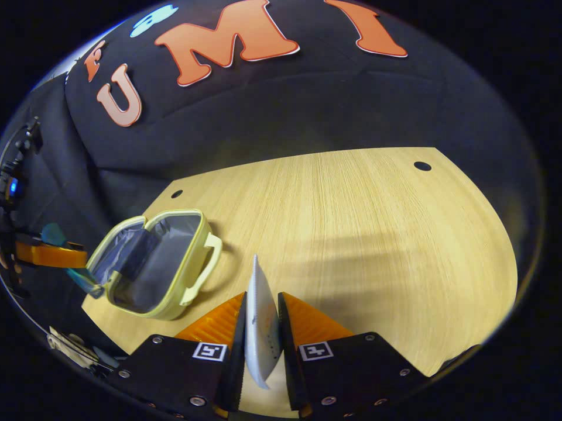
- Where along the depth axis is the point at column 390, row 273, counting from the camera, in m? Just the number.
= 0.262
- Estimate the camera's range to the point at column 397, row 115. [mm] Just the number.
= 427
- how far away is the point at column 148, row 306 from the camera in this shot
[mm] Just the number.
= 285
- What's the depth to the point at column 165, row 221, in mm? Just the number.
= 464
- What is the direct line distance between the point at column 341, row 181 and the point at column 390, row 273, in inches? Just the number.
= 11.6
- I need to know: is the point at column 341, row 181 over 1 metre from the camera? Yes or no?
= No
